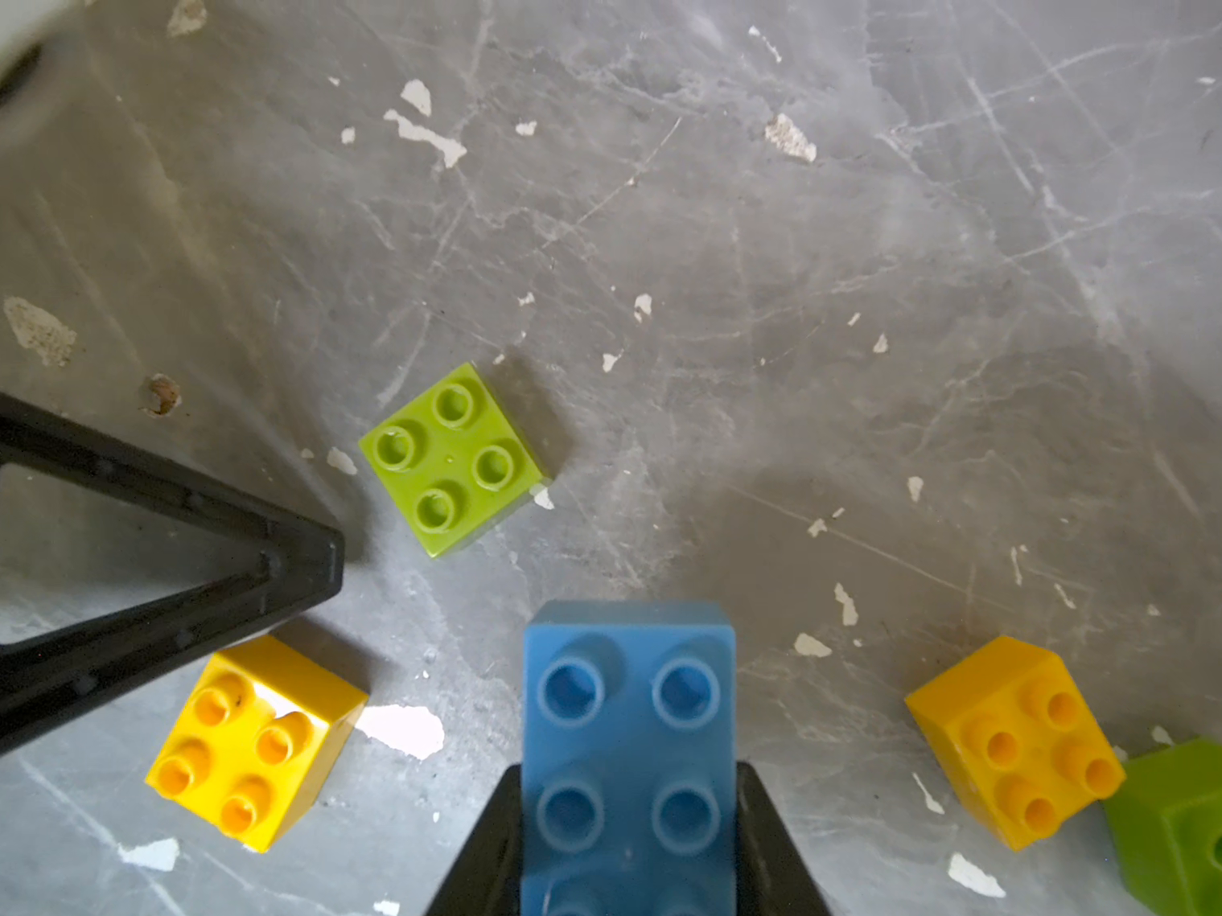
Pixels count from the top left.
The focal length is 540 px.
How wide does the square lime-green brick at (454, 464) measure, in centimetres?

3.2 cm

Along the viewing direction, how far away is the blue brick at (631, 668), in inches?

3.1 in

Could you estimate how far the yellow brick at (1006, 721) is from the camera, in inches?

5.0 in

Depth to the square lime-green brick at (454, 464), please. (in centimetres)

12.6 cm

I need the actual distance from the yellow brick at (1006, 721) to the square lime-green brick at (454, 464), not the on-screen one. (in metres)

0.142 m

